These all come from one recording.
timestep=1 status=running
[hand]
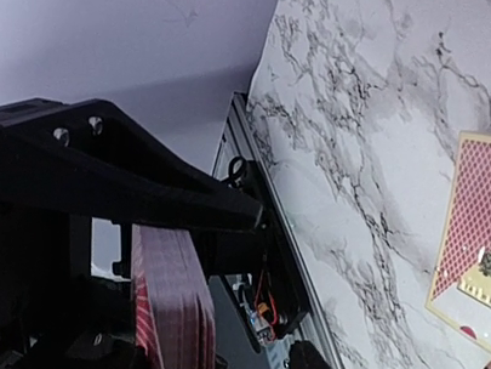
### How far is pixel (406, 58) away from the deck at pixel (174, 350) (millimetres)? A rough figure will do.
226

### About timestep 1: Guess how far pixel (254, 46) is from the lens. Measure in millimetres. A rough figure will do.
527

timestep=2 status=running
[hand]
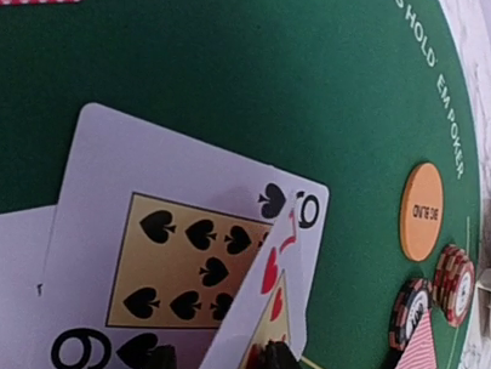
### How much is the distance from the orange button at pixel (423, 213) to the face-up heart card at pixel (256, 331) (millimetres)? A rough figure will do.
138

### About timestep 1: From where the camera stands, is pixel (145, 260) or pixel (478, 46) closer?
pixel (145, 260)

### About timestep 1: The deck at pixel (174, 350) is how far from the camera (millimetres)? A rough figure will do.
83

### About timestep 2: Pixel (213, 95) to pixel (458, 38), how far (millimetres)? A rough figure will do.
232

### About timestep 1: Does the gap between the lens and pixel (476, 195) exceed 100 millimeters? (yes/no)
Yes.

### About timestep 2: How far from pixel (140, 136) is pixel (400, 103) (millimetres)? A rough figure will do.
132

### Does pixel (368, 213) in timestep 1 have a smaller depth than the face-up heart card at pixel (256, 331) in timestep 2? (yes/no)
No.

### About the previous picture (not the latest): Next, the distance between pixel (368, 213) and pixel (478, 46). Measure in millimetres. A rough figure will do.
134

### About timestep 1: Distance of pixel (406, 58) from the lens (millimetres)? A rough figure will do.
241

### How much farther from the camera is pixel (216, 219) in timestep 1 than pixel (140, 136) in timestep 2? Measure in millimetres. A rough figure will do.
25

